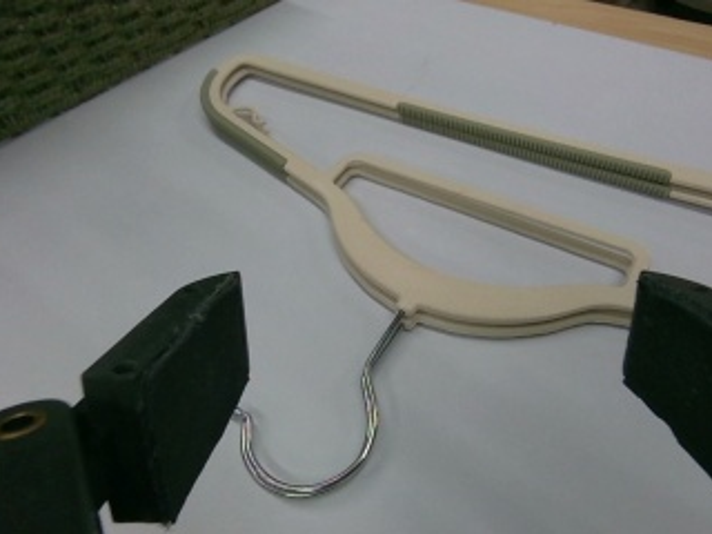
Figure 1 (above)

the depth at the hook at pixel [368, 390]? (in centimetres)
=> 17.8
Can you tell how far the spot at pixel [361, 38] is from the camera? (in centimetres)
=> 35.7
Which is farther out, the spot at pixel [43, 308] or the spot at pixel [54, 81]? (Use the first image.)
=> spot at pixel [54, 81]
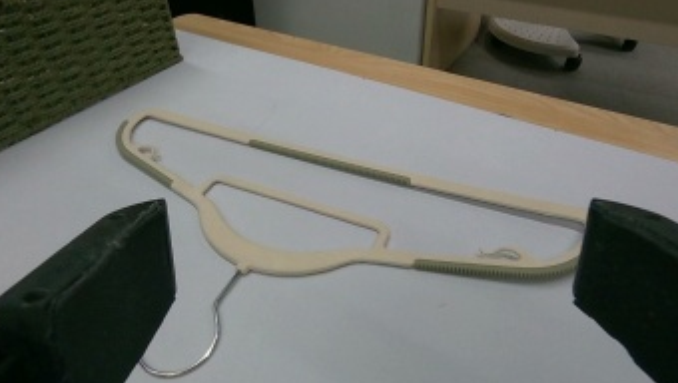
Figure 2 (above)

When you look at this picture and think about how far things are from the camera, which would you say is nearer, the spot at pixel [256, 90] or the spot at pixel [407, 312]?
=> spot at pixel [407, 312]
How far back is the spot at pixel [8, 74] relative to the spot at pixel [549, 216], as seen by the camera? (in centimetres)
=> 7.4
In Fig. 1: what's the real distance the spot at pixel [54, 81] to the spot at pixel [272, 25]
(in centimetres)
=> 16.1
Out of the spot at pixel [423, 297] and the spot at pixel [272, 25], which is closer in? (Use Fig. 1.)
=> spot at pixel [423, 297]
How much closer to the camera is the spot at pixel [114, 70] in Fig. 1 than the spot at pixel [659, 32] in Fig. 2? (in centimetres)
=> 81.0
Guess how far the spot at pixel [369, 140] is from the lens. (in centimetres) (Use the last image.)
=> 38.5
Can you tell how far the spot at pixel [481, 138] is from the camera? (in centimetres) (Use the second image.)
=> 37.9
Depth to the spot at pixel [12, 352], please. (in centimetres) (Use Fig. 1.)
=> 21.3
